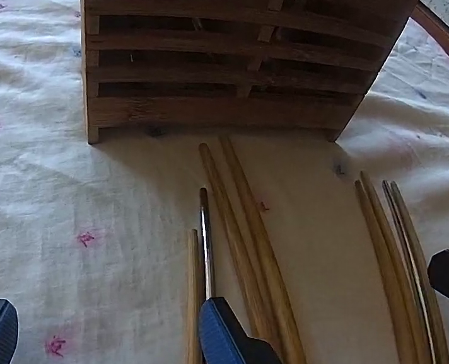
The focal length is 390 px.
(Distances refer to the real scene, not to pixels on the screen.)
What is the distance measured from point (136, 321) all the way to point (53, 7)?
0.218 m

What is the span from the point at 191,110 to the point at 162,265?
7.1 cm

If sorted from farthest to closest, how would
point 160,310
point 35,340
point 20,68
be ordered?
point 20,68 → point 160,310 → point 35,340

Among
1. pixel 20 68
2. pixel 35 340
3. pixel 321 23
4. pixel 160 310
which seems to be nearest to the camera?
pixel 35 340

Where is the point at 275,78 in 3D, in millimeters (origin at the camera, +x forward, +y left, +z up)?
(171, -25, 46)

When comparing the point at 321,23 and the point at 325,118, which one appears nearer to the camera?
the point at 321,23

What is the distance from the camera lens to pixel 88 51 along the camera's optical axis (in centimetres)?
13.2

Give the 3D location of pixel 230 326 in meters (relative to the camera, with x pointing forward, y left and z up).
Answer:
(0.101, -0.003, -0.039)

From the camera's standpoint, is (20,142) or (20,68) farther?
(20,68)

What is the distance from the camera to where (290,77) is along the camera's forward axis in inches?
6.81

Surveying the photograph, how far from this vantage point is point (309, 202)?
0.186 metres

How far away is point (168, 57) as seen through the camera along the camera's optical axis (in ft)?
0.485

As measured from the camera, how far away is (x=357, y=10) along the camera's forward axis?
15.3 cm

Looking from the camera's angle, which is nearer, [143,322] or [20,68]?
[143,322]

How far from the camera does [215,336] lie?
10.3 cm

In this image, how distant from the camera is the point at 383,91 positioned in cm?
27.8

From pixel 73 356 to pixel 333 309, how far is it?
0.345 ft

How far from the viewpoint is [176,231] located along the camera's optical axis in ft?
0.505

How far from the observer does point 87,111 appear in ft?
0.509

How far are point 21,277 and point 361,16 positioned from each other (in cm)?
17.6

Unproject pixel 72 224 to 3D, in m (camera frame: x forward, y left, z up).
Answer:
(0.141, 0.058, -0.016)

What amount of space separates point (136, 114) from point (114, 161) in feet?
0.075
